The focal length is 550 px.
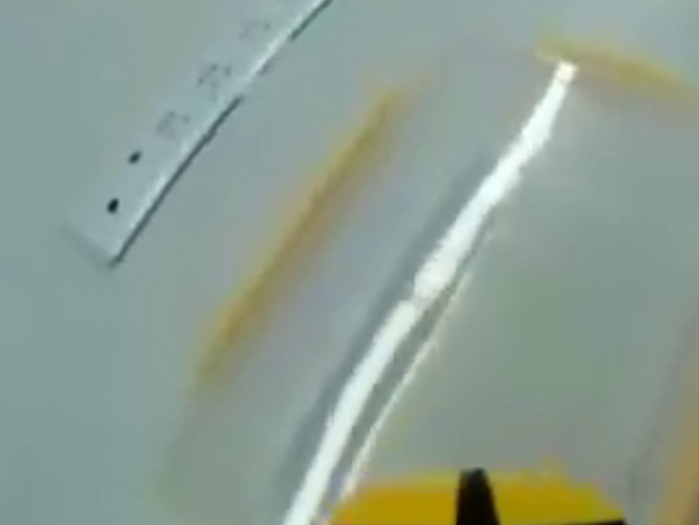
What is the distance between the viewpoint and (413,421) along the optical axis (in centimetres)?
21.2

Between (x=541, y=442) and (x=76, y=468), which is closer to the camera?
(x=541, y=442)

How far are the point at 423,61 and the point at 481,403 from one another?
0.619 ft

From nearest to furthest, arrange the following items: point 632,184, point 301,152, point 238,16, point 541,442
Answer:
point 541,442, point 632,184, point 301,152, point 238,16

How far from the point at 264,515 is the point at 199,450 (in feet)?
0.138

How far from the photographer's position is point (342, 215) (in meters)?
0.262

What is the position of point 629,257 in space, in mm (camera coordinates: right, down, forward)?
(118, -1, 212)

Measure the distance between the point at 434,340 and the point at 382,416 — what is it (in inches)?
1.50

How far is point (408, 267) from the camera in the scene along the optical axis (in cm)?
24.1

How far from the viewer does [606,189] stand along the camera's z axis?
0.229 m

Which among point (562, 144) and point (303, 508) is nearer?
point (303, 508)

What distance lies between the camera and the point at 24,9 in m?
0.507

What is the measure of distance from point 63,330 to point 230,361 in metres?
0.116

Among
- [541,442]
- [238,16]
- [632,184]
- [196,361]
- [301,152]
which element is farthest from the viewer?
[238,16]

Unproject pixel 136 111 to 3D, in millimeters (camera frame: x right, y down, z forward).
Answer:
(-148, -97, 344)

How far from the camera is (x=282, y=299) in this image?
25.2cm

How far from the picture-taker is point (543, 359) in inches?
8.14

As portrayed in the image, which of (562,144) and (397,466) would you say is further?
(562,144)

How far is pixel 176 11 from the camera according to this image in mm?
389

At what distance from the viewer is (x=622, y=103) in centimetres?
24.6

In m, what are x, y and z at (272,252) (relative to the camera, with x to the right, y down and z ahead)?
(-0.037, -0.005, 0.265)

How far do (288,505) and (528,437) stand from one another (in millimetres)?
101

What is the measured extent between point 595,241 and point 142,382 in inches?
8.77
